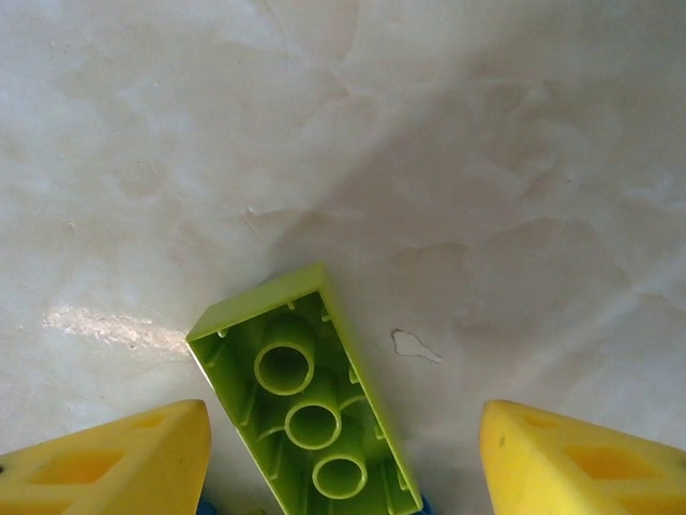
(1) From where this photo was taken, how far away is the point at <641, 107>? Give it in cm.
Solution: The depth is 10.2 cm.
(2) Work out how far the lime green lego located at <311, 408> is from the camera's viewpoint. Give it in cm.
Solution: Somewhere near 11.0 cm.
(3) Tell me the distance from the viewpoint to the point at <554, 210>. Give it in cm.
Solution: It's about 10.8 cm away.
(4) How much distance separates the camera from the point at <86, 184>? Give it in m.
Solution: Around 0.102 m.
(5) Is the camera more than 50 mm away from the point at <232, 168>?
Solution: yes
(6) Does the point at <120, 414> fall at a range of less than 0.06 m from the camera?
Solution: no
